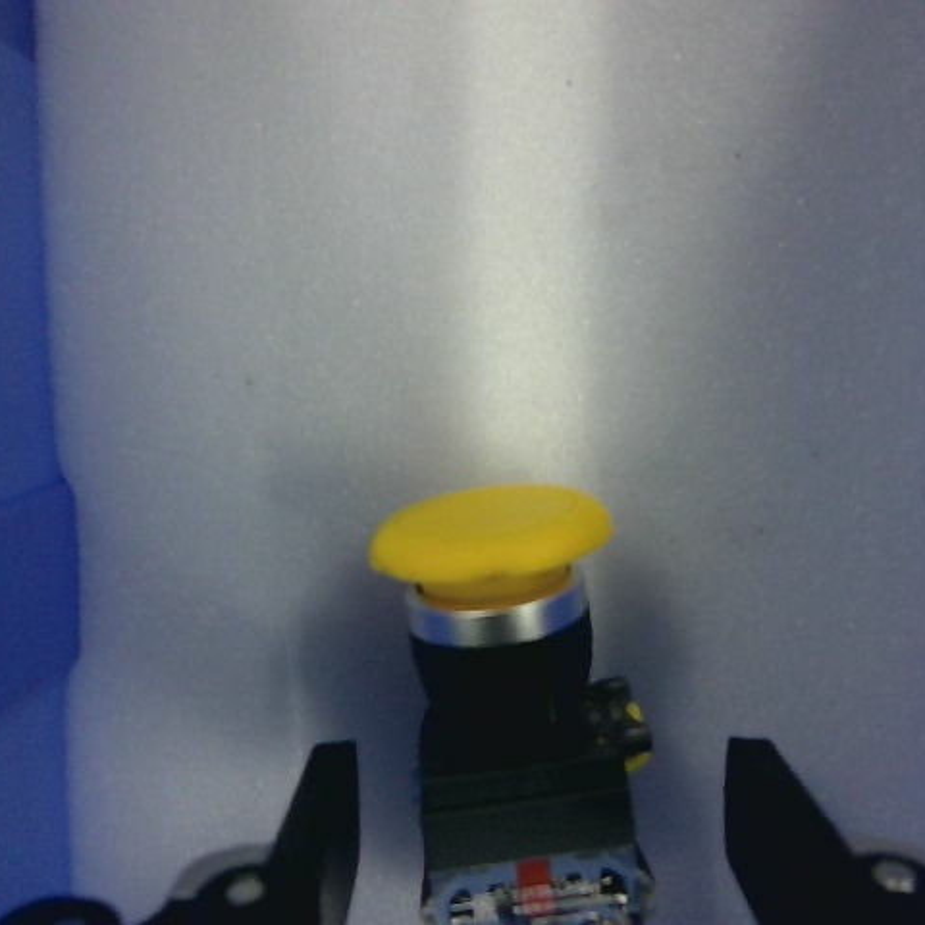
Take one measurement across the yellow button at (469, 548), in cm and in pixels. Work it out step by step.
Real size ≈ 3.7 cm
Opposite edges: (373, 561), (612, 531)
Apparent size = √((612 − 373)² + (561 − 531)²) = 241 px
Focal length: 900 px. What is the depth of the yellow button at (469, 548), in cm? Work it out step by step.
Distance from the camera = focal length × real size ÷ apparent size = 900 × 3.7 ÷ 241 = 13.8 cm
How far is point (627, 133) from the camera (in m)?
0.16
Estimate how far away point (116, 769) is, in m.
0.17
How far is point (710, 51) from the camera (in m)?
0.16
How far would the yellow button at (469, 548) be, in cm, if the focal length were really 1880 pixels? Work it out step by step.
Distance from the camera = focal length × real size ÷ apparent size = 1880 × 3.7 ÷ 241 = 28.9 cm
